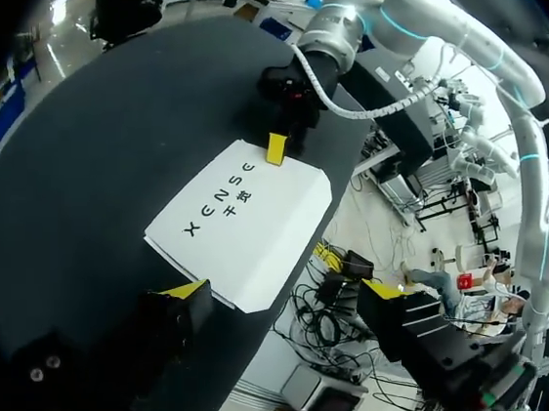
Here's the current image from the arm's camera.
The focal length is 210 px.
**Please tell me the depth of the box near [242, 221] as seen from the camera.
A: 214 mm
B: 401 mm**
A

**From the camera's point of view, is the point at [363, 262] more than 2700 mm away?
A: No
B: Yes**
A

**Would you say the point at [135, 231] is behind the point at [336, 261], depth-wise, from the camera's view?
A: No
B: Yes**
A

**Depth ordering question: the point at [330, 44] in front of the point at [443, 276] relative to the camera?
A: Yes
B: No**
A

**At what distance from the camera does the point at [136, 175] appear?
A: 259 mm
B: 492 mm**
A

